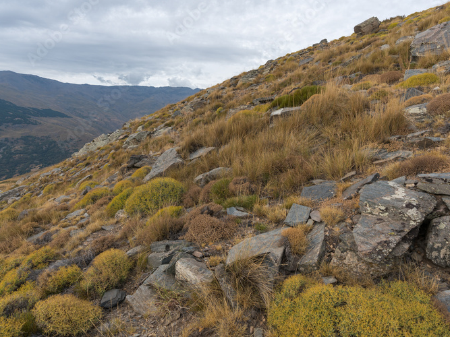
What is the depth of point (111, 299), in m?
3.281
